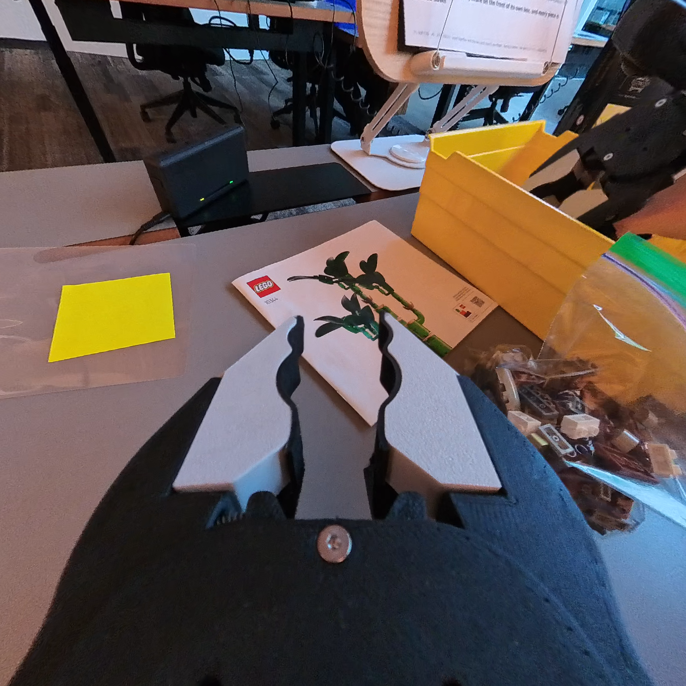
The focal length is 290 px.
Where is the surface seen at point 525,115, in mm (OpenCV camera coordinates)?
(1534, -1909, 2416)

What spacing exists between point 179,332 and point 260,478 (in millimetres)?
197

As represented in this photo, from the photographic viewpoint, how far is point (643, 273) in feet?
0.480

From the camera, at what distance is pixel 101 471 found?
6.48 inches

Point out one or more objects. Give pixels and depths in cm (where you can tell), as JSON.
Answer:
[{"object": "grey bench", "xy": [92, 463], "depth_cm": 16.6}, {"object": "clear plastic cover", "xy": [178, 363]}, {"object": "white instruction booklet", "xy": [371, 297], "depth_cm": 27.8}]

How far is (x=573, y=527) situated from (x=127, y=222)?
39.2 centimetres

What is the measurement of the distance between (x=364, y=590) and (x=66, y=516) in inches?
7.46

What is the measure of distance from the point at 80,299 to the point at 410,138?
1.873ft

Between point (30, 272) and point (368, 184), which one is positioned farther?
point (368, 184)

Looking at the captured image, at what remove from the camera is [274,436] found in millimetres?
74

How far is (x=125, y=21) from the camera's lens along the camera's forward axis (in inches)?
37.74

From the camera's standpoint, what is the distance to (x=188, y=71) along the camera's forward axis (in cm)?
179.5

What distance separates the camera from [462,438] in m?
0.073

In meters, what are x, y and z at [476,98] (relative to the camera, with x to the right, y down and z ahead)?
(0.196, -0.360, 0.424)

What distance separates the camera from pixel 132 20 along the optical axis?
97.0 centimetres

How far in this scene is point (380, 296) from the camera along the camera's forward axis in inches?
11.03

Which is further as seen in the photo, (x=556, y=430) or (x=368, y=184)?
(x=368, y=184)

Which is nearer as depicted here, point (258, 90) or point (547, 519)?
point (547, 519)
